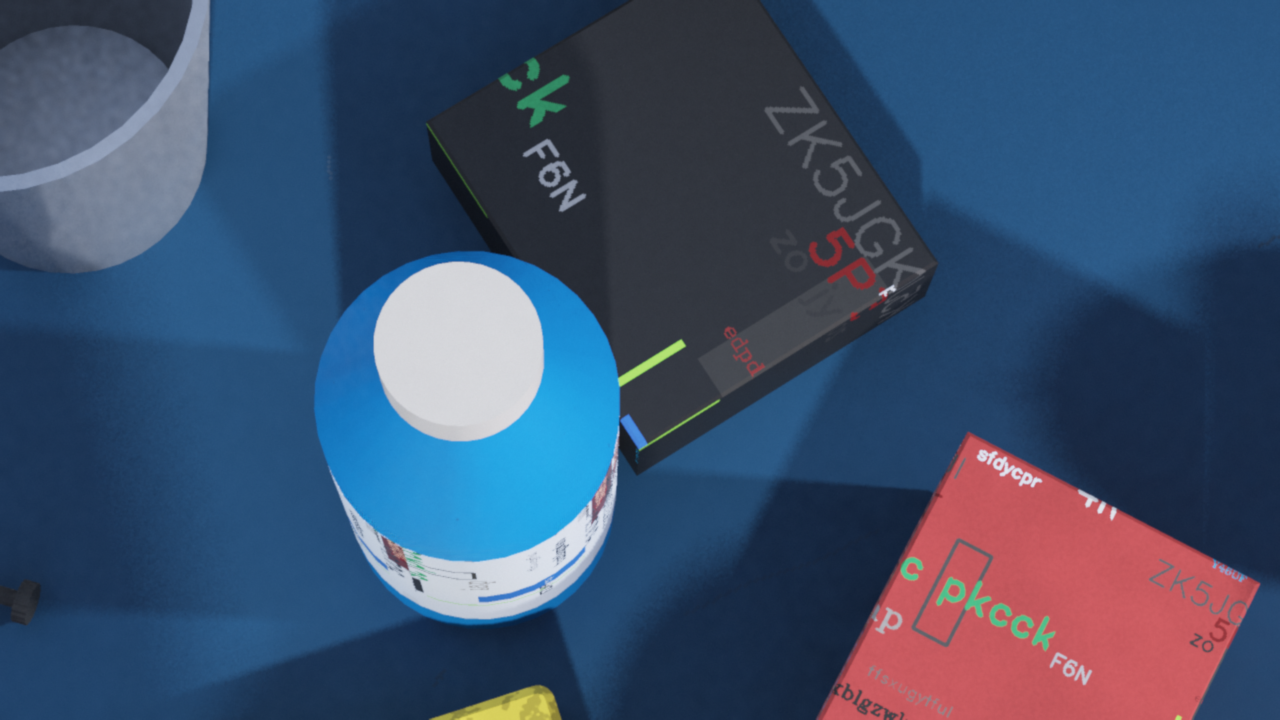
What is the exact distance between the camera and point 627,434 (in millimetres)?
682

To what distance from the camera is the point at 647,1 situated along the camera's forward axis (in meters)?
0.701

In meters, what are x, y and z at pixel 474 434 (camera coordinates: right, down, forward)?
(-0.030, 0.013, 0.570)

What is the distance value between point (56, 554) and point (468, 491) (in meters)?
0.150

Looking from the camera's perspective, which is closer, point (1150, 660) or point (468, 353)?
point (468, 353)

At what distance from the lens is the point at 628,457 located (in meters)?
0.702

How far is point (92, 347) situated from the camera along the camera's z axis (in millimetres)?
713

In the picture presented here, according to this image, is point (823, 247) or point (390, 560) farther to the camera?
point (823, 247)

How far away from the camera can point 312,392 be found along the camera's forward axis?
71.1cm

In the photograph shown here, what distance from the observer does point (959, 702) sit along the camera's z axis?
24.95 inches

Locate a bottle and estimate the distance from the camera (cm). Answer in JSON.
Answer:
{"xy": [472, 436], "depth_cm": 57.1}

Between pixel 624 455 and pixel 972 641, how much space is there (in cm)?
10.5

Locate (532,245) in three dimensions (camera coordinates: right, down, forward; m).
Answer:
(-0.023, -0.025, 0.688)

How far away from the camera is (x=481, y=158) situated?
2.272 feet

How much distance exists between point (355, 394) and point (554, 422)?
0.038 m

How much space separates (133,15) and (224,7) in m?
0.027

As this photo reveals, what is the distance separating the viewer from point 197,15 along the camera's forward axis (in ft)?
2.026
